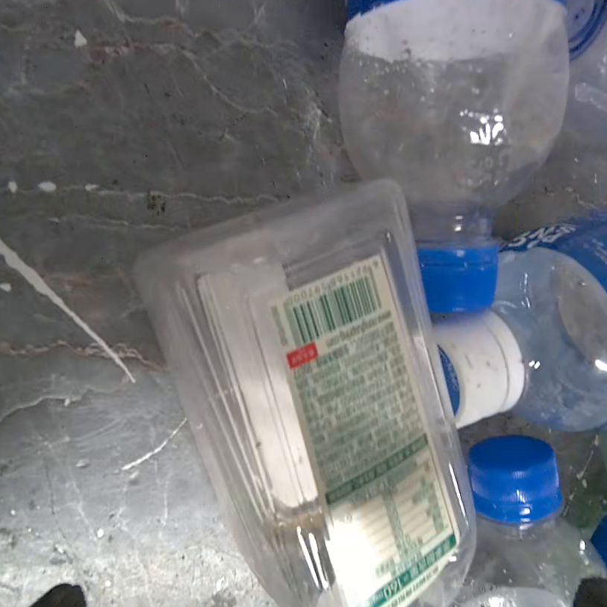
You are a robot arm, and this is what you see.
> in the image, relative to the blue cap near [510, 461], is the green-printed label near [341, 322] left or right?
Left
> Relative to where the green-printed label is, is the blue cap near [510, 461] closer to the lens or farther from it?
Farther
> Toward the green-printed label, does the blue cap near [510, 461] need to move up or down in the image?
Up
